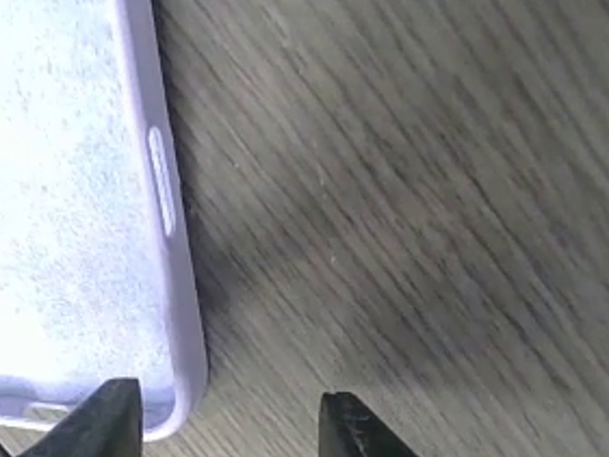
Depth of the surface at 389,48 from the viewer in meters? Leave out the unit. 0.131
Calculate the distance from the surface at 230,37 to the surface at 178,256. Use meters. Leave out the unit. 0.040
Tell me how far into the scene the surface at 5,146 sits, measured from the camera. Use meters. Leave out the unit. 0.157
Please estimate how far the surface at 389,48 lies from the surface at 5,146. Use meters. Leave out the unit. 0.074
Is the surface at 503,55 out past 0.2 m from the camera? No
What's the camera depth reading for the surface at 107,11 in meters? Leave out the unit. 0.140
